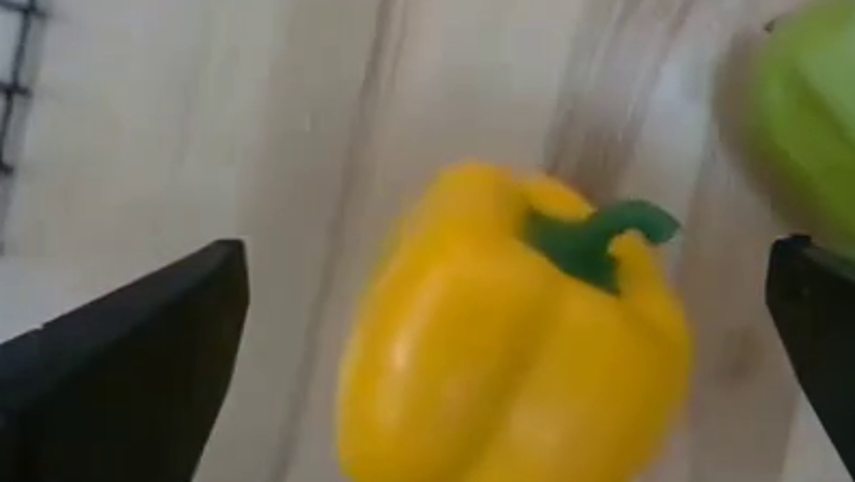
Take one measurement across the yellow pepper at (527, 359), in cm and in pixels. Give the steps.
Actual size ≈ 7.3 cm
Edge pixels: (360, 316), (686, 400)
Size in pixels = √((686 − 360)² + (400 − 316)²) = 337 px
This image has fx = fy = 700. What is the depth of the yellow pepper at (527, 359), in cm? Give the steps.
Depth = focal length × actual size ÷ size in pixels = 700 × 7.3 ÷ 337 = 15.2 cm
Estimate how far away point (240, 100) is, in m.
0.21
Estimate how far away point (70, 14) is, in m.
0.22
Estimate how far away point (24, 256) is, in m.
0.22
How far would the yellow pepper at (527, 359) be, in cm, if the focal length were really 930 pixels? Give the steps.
Depth = focal length × actual size ÷ size in pixels = 930 × 7.3 ÷ 337 = 20.1 cm
